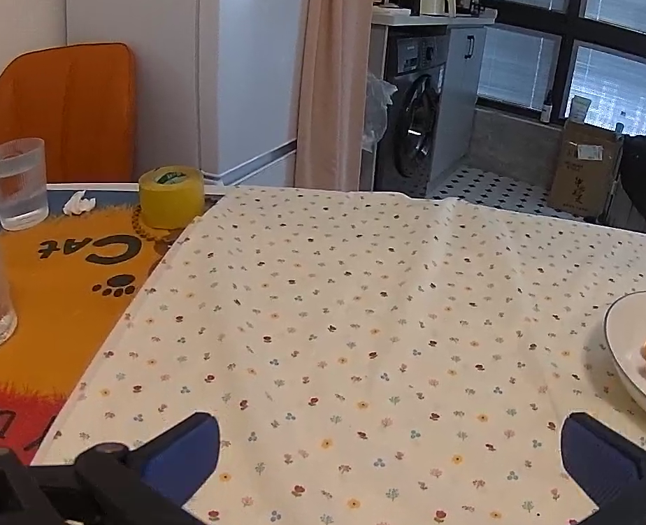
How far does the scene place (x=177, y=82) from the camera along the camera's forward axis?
1063mm

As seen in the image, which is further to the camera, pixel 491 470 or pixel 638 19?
pixel 638 19

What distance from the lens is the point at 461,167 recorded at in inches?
114.64

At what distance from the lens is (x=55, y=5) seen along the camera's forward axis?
1116mm

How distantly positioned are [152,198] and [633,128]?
9.145 feet

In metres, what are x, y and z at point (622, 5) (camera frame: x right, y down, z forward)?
(1.555, -1.438, 2.223)

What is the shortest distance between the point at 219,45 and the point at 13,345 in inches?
30.86

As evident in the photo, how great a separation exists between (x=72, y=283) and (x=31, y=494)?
472mm

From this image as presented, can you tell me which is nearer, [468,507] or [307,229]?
[468,507]

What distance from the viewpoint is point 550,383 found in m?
0.377

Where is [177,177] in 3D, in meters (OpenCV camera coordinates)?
(-0.179, -0.104, 0.614)

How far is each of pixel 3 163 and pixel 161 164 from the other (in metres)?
0.625

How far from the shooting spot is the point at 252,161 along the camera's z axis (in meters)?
1.233

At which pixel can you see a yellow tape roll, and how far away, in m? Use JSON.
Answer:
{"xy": [173, 196], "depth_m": 0.584}

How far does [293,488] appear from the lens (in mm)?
295

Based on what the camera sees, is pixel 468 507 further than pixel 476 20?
No

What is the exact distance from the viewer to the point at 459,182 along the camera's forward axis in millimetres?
2699

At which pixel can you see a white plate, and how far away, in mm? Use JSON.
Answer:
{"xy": [622, 320], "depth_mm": 415}

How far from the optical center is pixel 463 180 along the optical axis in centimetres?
273.4
